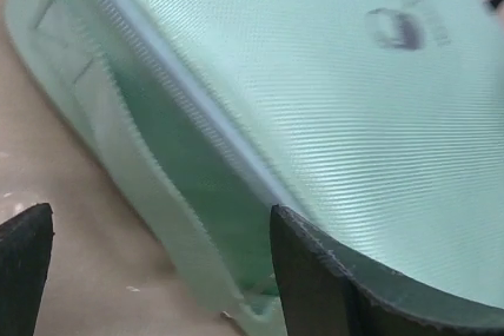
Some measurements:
Question: What's the camera's distance to the kit at column 296, row 54? Tell me briefly.
Answer: 0.166 m, roughly.

Question: So is the kit at column 296, row 54 left of the fingers, or right of them? Tell me briefly.
Answer: My answer: right.

